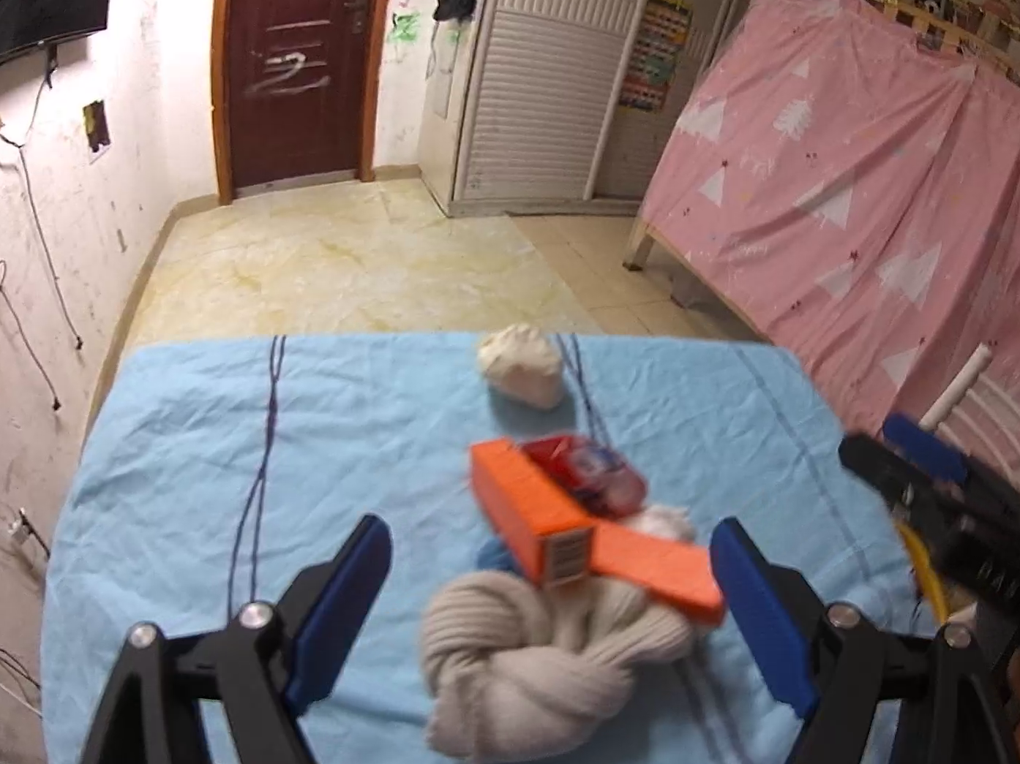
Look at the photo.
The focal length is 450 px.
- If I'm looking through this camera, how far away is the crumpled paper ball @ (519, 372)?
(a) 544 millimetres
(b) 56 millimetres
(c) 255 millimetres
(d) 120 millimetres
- (c)
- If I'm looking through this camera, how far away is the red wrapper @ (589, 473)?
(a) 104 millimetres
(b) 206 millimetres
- (b)
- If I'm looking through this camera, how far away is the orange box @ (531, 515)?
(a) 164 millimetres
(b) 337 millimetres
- (a)
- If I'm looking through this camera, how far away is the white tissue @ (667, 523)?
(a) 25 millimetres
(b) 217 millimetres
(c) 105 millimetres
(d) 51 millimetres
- (b)
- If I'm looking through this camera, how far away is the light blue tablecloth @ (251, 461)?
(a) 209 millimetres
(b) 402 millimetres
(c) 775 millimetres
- (a)
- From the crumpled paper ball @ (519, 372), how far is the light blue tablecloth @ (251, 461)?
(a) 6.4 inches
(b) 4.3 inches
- (a)
